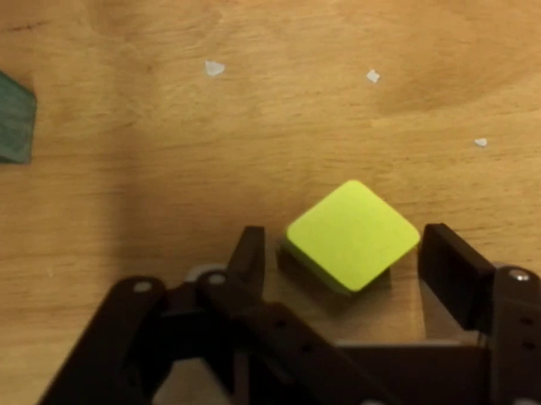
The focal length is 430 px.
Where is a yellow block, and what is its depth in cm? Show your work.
Location: (353, 235)
Endpoints: (309, 270), (390, 205)
Size in pixels = √((390 − 309)² + (270 − 205)²) = 104 px
Actual size ≈ 4.0 cm
Depth = focal length × actual size ÷ size in pixels = 430 × 4.0 ÷ 104 = 16.5 cm
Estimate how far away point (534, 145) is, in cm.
19.4
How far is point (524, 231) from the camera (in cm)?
18.8
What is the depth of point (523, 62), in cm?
19.8
